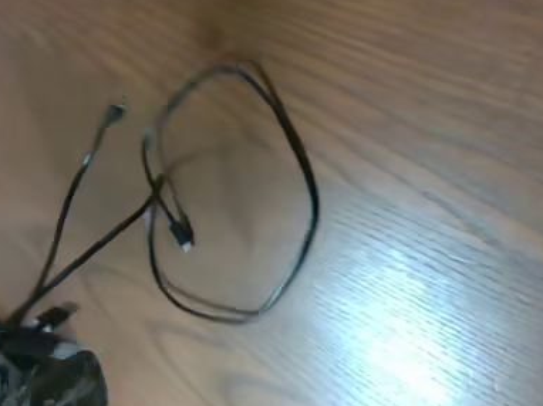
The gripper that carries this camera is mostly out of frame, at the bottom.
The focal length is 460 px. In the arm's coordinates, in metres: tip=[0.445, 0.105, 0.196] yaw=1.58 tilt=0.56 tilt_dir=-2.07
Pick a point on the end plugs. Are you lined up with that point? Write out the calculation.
End plugs: pixel (117, 111)
Where the gripper would land: (490, 231)
Gap right in the image: about -0.328 m
Gap up in the image: about 0.080 m
Image right, in the arm's axes = (cos(yaw), sin(yaw)) = (cos(1.58), sin(1.58)) = (-0.009, 1.000)
Image up, in the arm's axes = (-sin(yaw), cos(yaw)) = (-1.000, -0.009)
Move = gap right * image right + gap up * image up = -0.328 * (-0.009, 1.000) + 0.080 * (-1.000, -0.009) = (-0.077, -0.329) m
Target = tip + move = (0.445, 0.105) + (-0.077, -0.329) = (0.368, -0.224) m
Length of the move = sqrt((-0.077)^2 + (-0.329)^2) = 0.338 m
Lined up (within 0.02 m)? 0.338 >= 0.02, so no
